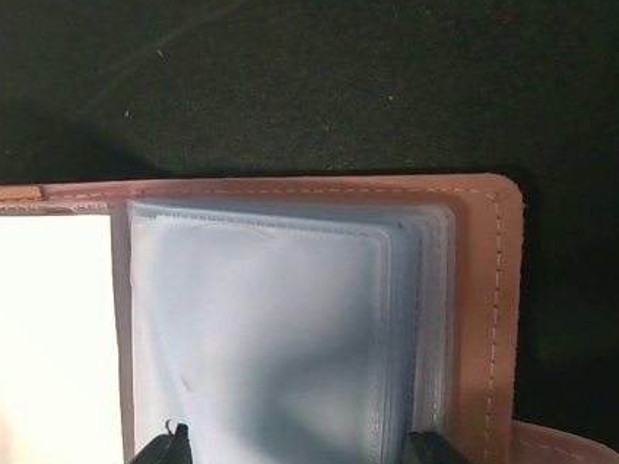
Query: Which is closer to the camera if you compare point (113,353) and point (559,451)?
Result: Point (559,451).
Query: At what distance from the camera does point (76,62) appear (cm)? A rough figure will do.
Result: Maybe 14cm.
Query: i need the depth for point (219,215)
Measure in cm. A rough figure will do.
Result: Approximately 10cm.
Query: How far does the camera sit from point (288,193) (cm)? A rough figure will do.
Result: Looks like 11cm.
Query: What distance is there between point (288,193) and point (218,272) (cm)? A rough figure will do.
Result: It comes to 2cm.
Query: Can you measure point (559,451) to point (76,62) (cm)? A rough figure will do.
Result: Close to 13cm.
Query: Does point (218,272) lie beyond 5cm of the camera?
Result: Yes
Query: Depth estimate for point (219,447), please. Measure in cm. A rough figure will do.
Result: The depth is 10cm.
